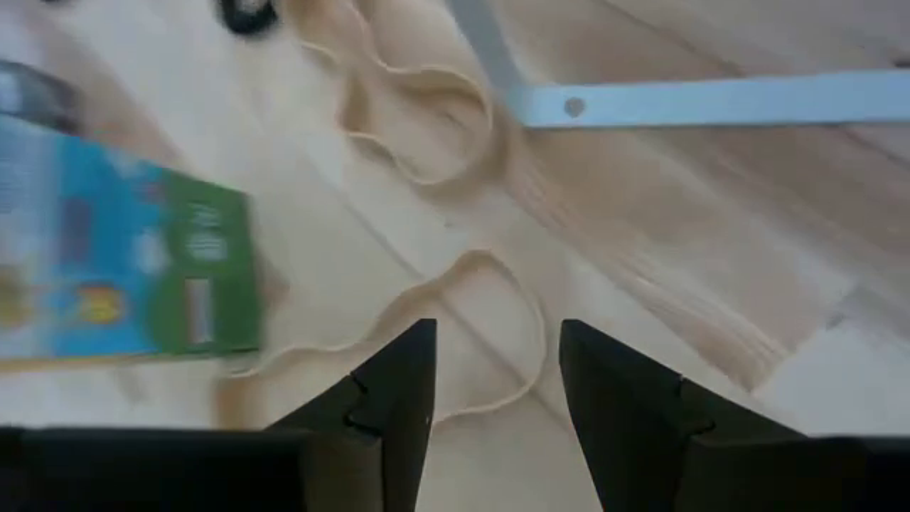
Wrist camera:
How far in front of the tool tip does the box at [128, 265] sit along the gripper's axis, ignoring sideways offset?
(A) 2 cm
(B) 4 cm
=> B
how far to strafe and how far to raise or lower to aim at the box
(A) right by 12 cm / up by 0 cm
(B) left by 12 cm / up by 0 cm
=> B
